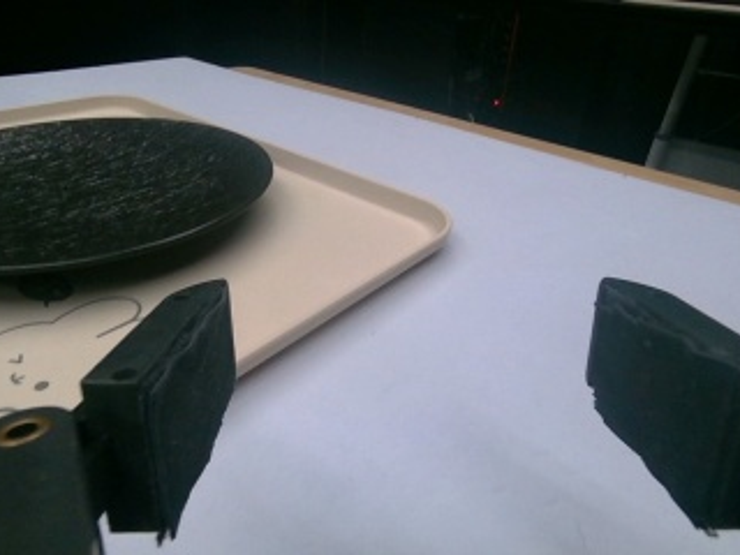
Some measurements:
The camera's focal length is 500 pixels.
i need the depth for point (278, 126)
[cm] roughly 44.8 centimetres
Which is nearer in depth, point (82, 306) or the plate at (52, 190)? point (82, 306)
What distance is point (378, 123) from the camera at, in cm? roughly 47.6 centimetres
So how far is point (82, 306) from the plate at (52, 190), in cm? roughly 11.1 centimetres
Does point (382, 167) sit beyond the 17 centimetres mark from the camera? yes
